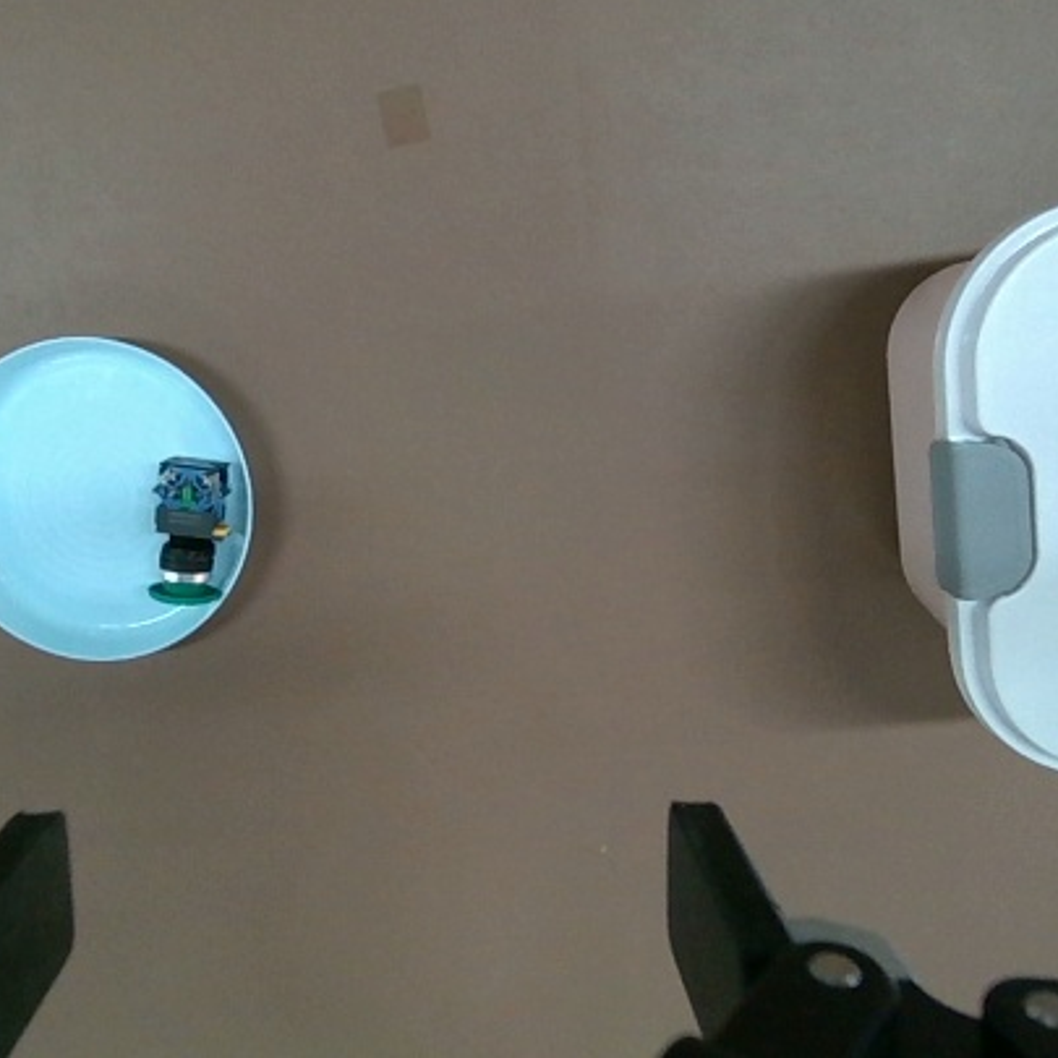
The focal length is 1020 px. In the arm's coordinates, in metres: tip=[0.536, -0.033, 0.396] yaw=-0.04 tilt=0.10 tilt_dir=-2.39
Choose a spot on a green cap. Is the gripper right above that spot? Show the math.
Green cap: pixel (186, 523)
Spot straight below the gripper: (473, 437)
Offset right in the image ≈ -0.155 m
Offset up in the image ≈ -0.041 m
Image right, in the arm's axes = (cos(yaw), sin(yaw)) = (cos(-0.04), sin(-0.04)) = (0.999, -0.040)
Image up, in the arm's axes = (-sin(yaw), cos(yaw)) = (0.040, 0.999)
Move = offset right * image right + offset up * image up = -0.155 * (0.999, -0.040) + (-0.041) * (0.040, 0.999) = (-0.156, -0.035) m
Target = tip + move = (0.536, -0.033) + (-0.156, -0.035) = (0.380, -0.068) m
Distance to move = sqrt((-0.156)^2 + (-0.035)^2) = 0.160 m
Lined up (within 0.02 m)? 0.160 >= 0.02, so no
